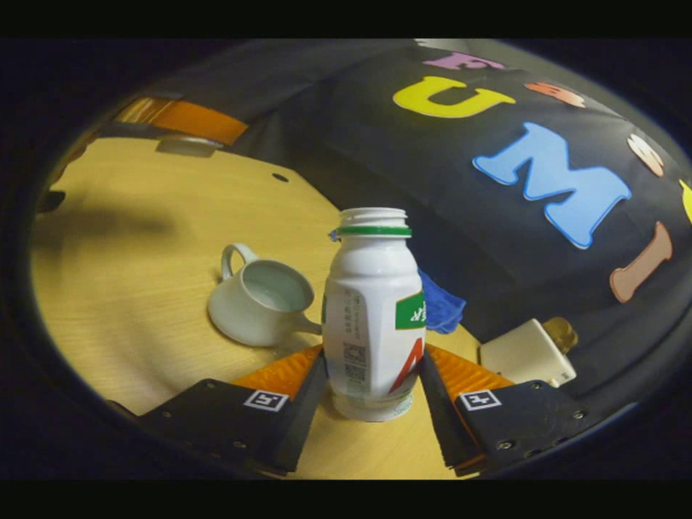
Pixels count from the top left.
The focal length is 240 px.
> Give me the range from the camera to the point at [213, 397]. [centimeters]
around 6.5 centimeters
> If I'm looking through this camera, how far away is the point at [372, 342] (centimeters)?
around 10.4 centimeters
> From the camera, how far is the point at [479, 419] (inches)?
around 2.0 inches
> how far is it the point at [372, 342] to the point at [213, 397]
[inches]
around 3.1 inches
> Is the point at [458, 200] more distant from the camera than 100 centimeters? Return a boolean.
false
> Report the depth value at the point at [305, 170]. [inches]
around 29.4 inches
